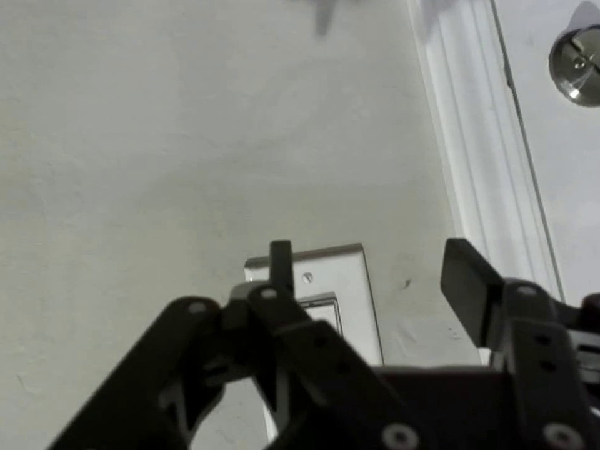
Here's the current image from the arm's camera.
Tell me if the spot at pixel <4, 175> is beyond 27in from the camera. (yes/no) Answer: No
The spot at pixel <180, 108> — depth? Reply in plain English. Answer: It's 12.8in away.
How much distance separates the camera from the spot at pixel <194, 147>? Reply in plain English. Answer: The depth is 12.6in.
